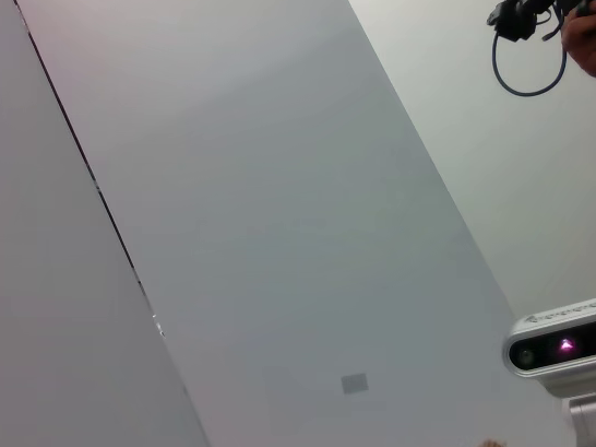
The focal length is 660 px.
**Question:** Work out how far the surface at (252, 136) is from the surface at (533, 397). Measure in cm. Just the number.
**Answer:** 46.6

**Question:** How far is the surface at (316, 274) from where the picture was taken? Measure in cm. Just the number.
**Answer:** 83.9

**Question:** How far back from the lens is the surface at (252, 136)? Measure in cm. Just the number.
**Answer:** 86.6

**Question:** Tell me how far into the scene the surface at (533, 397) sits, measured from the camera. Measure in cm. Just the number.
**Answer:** 77.2

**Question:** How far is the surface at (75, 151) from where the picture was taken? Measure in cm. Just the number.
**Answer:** 92.1

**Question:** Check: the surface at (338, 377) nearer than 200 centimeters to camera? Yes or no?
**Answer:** Yes.

